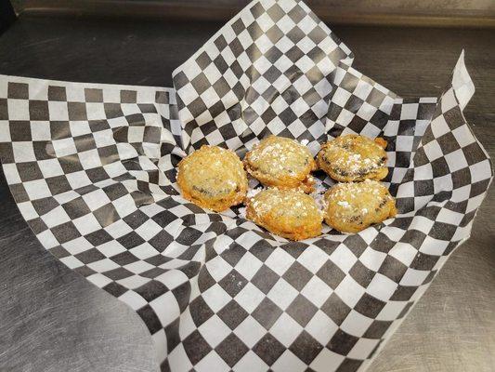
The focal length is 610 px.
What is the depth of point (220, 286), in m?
0.413
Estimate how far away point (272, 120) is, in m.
0.555
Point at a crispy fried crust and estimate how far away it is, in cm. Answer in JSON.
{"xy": [285, 213], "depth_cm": 46.3}
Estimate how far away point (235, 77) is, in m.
0.545
